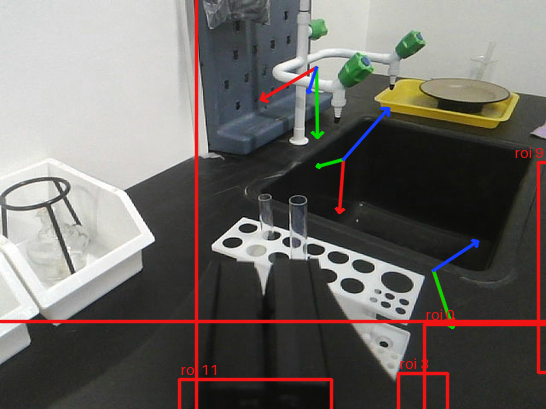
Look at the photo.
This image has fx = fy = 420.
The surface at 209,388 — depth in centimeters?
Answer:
7.2 cm
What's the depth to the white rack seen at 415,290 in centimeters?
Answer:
42.3 cm
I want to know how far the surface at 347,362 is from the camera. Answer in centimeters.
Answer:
7.8 cm
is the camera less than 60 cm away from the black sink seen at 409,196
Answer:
No
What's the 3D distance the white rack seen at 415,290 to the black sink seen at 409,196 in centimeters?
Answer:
74.0 cm
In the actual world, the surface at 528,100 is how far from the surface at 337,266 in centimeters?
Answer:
106.3 cm
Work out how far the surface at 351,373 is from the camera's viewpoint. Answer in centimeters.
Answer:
7.5 cm
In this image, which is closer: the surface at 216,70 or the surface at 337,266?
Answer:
The surface at 337,266
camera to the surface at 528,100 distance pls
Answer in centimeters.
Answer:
120.7 cm
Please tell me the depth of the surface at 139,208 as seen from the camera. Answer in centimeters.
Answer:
75.1 cm
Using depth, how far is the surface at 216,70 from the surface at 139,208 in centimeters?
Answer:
33.3 cm
